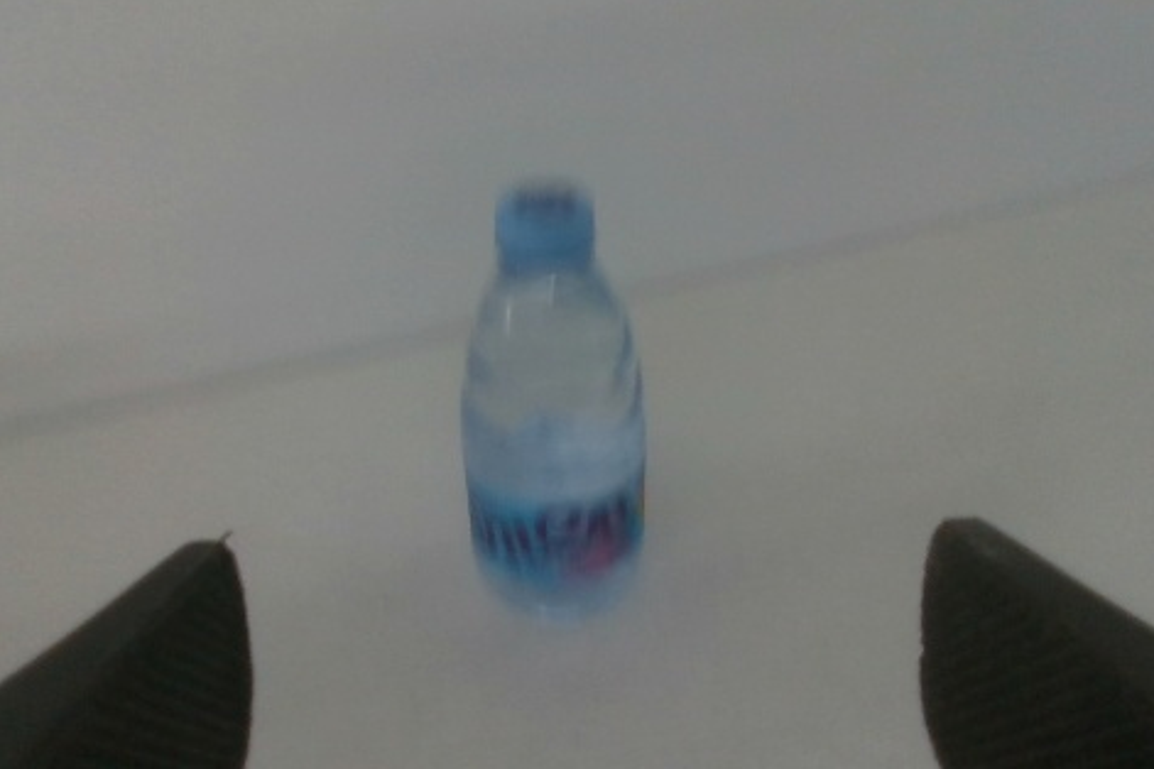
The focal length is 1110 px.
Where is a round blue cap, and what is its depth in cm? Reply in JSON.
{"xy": [542, 206], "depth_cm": 34.6}
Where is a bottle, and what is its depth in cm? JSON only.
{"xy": [542, 557], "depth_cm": 39.2}
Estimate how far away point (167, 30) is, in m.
0.462
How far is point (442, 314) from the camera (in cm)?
58.7
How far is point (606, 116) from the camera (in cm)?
55.9
